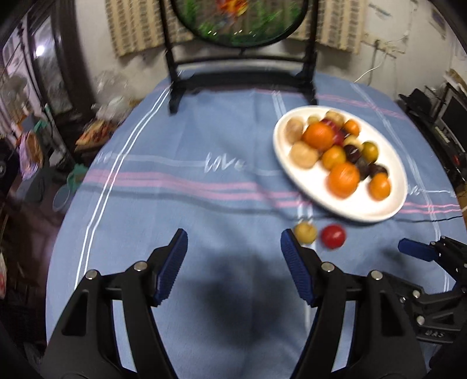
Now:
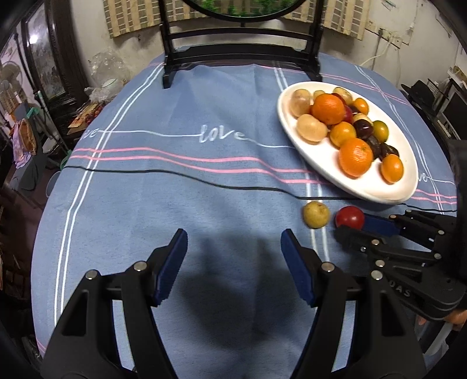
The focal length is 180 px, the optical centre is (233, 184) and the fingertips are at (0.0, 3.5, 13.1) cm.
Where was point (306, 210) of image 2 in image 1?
[296, 230]
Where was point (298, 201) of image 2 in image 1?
[290, 222]
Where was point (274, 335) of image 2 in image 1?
[269, 334]
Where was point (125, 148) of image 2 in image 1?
[138, 172]
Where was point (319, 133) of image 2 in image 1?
[310, 160]
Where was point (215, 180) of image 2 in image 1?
[218, 204]
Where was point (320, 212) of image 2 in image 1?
[309, 231]
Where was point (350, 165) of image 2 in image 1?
[339, 187]
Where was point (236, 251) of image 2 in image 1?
[236, 265]
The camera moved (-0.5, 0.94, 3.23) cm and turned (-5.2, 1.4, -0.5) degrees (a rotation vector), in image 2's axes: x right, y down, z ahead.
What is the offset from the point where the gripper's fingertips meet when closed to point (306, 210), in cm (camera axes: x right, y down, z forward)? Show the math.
Same point in image 1: (296, 230)
Lens distortion: small
Corrected for the turn = (296, 230) rotated by (5.2, -1.4, 0.5) degrees = (290, 213)
Parallax in x = 290 - 306 = -16 px
Pixels from centre = 290 - 233 = 57 px
Depth = (focal length * move right - pixels from centre * move ahead) / parallax = (180 * (-0.5) - 57 * 3.23) / (-16) = (-90 - 184.11) / (-16) = -274.11 / (-16) = 17.1 cm
Right of the camera ≈ 7.5 cm
Down from the camera ≈ 2.6 cm
Offset = (right, down, depth) - fingertips = (7.5, 2.6, 17.1) - (0.0, 3.5, 13.1) = (7.5, -0.9, 4.0) cm
Between the fingers? no
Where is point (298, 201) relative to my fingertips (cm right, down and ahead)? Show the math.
Same point in image 1: (290, 222)
Lens distortion: small
Corrected for the turn = (290, 222) rotated by (5.2, -1.4, 0.5) degrees = (284, 205)
Parallax in x = 284 - 298 = -14 px
Pixels from centre = 284 - 233 = 51 px
Depth = (focal length * move right - pixels from centre * move ahead) / parallax = (180 * (-0.5) - 51 * 3.23) / (-14) = (-90 - 164.73) / (-14) = -254.73 / (-14) = 18.2 cm
Right of the camera ≈ 6.9 cm
Down from the camera ≈ 1.7 cm
Offset = (right, down, depth) - fingertips = (6.9, 1.7, 18.2) - (0.0, 3.5, 13.1) = (6.9, -1.8, 5.1) cm
Between the fingers? no
